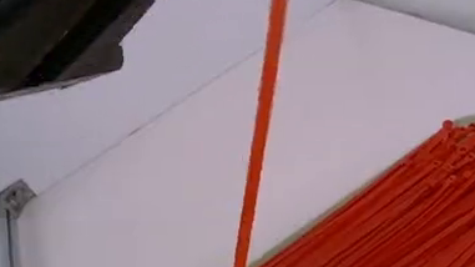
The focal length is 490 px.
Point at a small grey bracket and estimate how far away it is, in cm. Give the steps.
Location: (18, 194)
Endpoints: (5, 208), (28, 185)
Apparent size = √((28 - 5)² + (208 - 185)²) = 33 px
Real size ≈ 4.8 cm
Distance = focal length · real size / apparent size = 490 · 4.8 / 33 = 71.3 cm
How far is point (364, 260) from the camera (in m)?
0.44
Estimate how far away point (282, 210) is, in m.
0.53
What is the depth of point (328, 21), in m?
0.81
